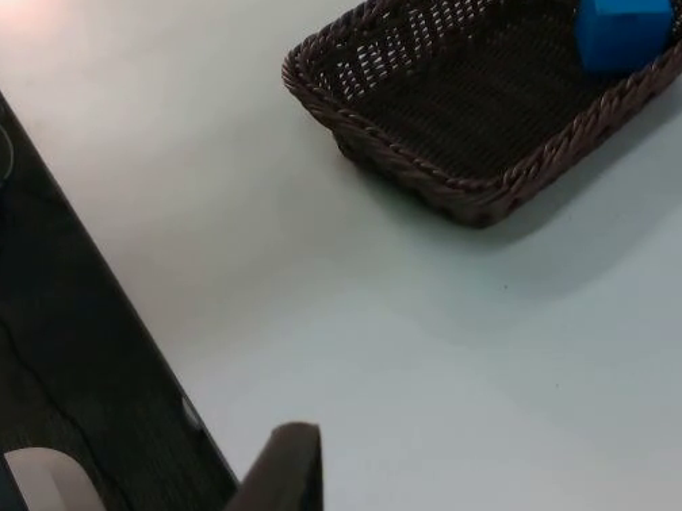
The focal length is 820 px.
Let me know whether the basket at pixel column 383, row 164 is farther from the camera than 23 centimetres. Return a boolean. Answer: true
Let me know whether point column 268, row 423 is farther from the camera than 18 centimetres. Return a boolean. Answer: true
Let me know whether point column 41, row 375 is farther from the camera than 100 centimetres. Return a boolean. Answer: true
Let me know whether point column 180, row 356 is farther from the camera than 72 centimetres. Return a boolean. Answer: false
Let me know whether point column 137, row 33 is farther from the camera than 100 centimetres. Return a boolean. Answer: false
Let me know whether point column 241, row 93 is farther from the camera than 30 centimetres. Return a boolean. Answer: true
